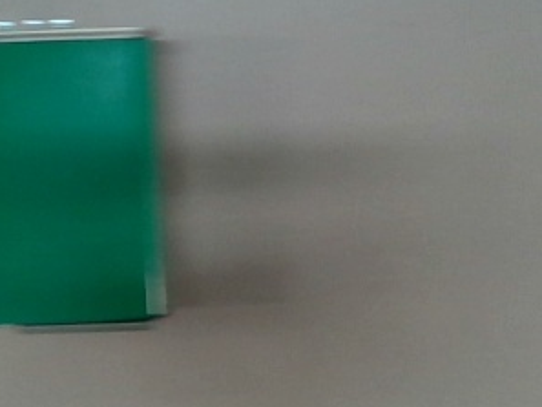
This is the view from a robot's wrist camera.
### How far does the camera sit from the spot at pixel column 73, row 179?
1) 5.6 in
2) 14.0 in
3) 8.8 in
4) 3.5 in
2)

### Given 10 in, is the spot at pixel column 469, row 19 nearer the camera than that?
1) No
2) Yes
1)

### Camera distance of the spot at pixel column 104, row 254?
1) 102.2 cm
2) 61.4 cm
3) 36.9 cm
3)

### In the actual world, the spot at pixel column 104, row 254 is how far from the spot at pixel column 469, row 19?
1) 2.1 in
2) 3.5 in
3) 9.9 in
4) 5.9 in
3)

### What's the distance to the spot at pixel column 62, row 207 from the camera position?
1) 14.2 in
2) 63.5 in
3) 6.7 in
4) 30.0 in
1)

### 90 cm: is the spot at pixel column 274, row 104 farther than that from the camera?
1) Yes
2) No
2)

